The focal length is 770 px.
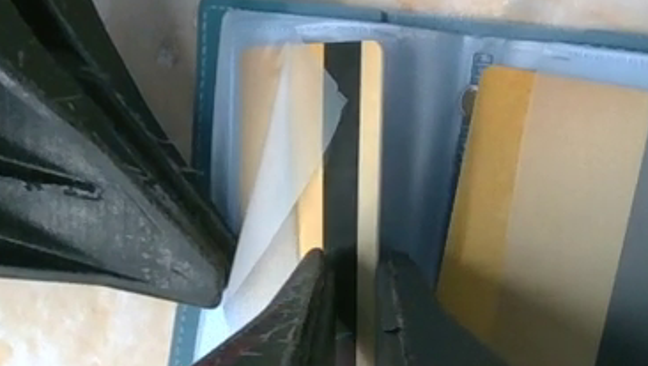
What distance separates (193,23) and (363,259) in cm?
9.5

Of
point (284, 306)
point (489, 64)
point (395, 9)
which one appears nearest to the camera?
point (284, 306)

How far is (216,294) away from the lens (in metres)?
0.18

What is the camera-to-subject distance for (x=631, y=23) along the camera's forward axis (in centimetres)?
12.8

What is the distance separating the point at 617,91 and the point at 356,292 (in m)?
0.06

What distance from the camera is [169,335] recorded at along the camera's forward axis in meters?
0.22

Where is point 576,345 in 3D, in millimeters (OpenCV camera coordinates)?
(41, 27, 123)

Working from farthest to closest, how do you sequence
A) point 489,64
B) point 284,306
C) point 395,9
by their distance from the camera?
point 395,9 → point 489,64 → point 284,306

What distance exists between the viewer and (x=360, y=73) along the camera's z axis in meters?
0.14

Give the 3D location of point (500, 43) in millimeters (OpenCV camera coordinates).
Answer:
(33, -26, 141)

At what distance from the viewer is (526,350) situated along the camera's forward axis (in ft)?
0.42

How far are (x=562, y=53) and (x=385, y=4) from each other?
0.155ft

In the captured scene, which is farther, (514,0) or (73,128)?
(73,128)

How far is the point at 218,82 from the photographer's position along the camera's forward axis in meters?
0.18

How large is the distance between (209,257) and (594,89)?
92mm

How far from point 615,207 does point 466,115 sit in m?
0.04

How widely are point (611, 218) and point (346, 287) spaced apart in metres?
0.05

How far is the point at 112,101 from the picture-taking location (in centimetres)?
17.5

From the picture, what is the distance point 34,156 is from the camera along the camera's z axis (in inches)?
6.86

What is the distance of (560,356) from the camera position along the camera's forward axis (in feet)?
0.41

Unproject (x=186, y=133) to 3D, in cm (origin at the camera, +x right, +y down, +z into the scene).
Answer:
(-3.6, -1.3, 20.9)

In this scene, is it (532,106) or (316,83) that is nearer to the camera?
(532,106)

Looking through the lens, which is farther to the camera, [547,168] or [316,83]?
[316,83]
